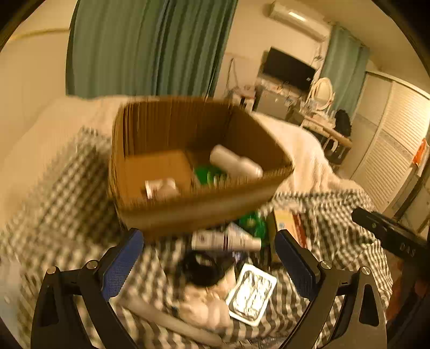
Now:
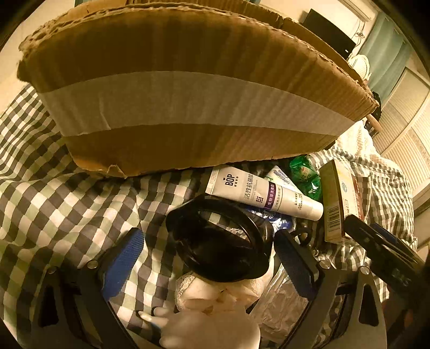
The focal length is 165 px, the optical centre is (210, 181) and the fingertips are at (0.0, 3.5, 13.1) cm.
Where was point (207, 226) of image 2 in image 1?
[197, 263]
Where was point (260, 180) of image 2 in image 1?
[219, 237]
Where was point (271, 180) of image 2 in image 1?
[228, 233]
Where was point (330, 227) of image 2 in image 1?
[273, 252]
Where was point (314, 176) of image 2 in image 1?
[257, 224]
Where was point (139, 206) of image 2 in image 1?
[158, 255]
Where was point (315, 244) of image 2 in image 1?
[267, 264]
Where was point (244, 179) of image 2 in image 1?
[209, 238]
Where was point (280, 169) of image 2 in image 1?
[235, 224]
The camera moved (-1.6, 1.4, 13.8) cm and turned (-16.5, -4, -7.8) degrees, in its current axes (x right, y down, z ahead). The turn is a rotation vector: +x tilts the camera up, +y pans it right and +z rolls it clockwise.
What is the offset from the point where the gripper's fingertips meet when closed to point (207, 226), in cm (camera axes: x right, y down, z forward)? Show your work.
In image 1: (197, 263)
Lens distortion: too large to triangulate
Depth by eye ≈ 10.9 cm
Right of the camera = (x - centre x) · depth / focal length = (207 - 210) · 10.9 / 165 = -0.2 cm
Down from the camera = (y - centre y) · depth / focal length = (226 - 181) · 10.9 / 165 = 3.0 cm
Offset = (right, down, depth) - fingertips = (-0.2, 3.0, 10.9) - (0.0, 3.5, 13.1) = (-0.2, -0.5, -2.2) cm
Is that point where the fingertips would close? yes
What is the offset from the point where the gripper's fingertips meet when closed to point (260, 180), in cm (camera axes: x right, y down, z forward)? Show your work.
In image 1: (219, 237)
Lens distortion: small
Corrected for the turn = (219, 237) rotated by (16.5, 4, 7.8) degrees = (226, 189)
Shift in x = 226 - 260 = -34 px
Pixels from centre = 226 - 210 = 16 px
Depth = (focal length · move right - pixels from centre · move ahead) / shift = (165 · (-1.6) - 16 · 13.8) / (-34) = (-264 - 220.8) / (-34) = -484.8 / (-34) = 14.3 cm
Right of the camera ≈ 4.5 cm
Down from the camera ≈ -0.1 cm
Offset = (right, down, depth) - fingertips = (4.5, -0.1, 14.3) - (0.0, 3.5, 13.1) = (4.5, -3.6, 1.2) cm
Is that point where the fingertips would close? no
